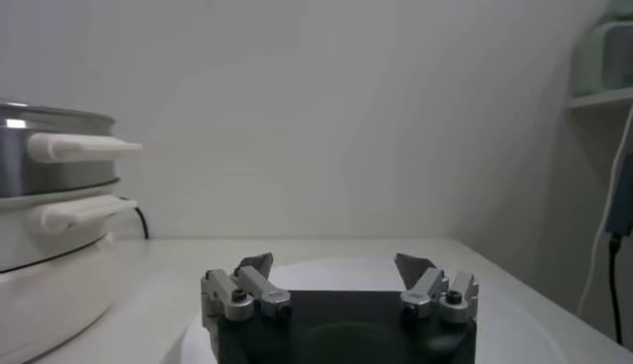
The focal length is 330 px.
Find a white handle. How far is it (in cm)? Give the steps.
Pixel: (53, 148)
Edge pixels: (84, 136), (84, 160)
Size in the image = 160 - 136 = 24 px
Physical size: about 2.1 cm
Depth = focal length * physical size / size in the image = 330 * 2.1 / 24 = 28.9 cm
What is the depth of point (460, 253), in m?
0.583
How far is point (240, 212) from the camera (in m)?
0.667
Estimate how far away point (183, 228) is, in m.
0.667
